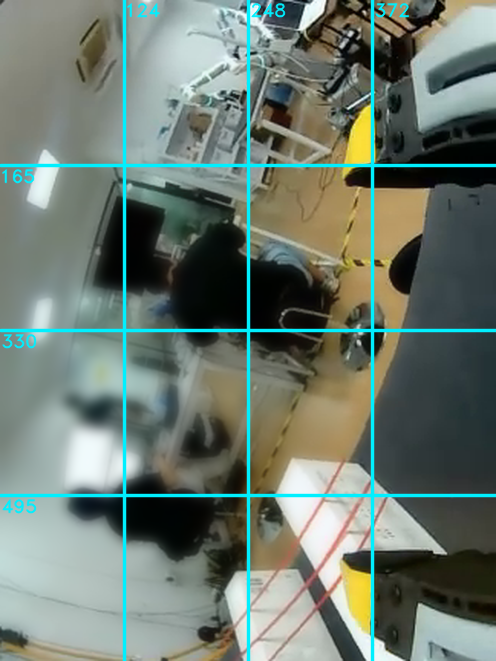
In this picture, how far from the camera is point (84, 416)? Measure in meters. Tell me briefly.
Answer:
2.88m, roughly.
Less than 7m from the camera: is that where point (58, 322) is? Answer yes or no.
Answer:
yes
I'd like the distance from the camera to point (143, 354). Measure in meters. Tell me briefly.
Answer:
Around 5.31m.
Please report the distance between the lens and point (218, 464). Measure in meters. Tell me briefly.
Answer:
Approximately 2.30m.
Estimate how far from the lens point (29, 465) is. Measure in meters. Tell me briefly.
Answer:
2.98m, roughly.
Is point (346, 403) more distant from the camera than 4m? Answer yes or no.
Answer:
no
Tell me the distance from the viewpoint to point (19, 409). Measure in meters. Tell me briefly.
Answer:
Approximately 3.60m.
